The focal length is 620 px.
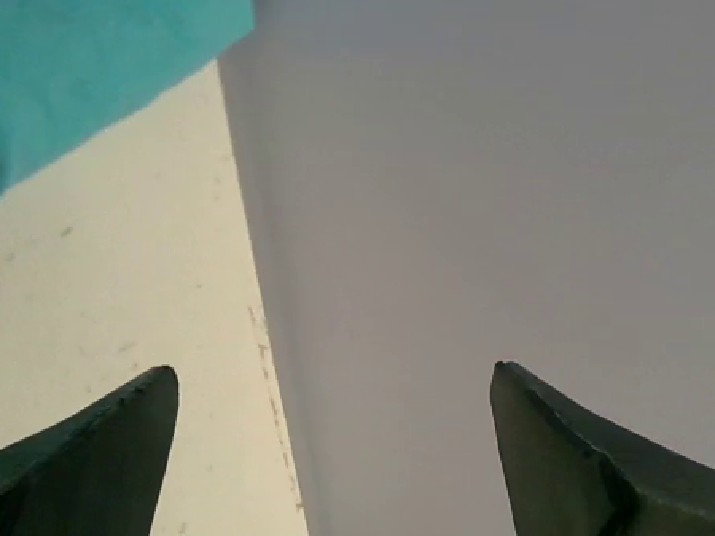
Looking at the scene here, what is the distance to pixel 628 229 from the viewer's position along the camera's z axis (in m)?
0.407

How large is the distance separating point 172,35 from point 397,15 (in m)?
0.137

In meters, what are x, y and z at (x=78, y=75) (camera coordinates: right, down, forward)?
(-0.121, -0.084, 0.271)

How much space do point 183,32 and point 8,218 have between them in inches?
5.35

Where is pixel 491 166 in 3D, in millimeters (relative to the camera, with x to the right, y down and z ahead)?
(90, -68, 415)

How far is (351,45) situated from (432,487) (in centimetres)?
43.9

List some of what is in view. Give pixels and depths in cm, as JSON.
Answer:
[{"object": "shirt", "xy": [42, 11], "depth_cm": 24.8}, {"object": "side wall", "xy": [567, 123], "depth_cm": 38.2}]

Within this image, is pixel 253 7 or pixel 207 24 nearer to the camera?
pixel 207 24

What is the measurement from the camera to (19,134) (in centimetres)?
24.8

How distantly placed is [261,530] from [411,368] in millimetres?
207

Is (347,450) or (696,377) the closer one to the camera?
(696,377)

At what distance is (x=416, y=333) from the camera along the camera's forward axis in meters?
0.520

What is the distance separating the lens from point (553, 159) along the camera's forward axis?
0.398 m

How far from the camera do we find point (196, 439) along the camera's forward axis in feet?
1.452

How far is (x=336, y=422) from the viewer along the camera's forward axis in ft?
2.031

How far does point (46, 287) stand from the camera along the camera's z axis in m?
0.296

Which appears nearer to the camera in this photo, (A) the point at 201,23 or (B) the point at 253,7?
(A) the point at 201,23

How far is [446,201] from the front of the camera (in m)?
0.441
